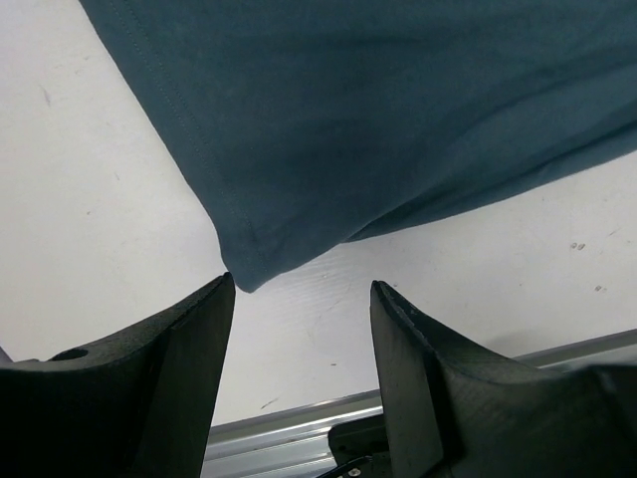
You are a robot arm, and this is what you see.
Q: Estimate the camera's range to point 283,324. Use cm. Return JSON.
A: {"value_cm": 26.6}
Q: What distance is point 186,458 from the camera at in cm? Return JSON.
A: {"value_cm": 9.9}
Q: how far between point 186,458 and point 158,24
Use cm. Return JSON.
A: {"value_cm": 18.4}
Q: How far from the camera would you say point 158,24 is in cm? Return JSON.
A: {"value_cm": 18.2}
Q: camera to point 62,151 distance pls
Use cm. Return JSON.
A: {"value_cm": 20.9}
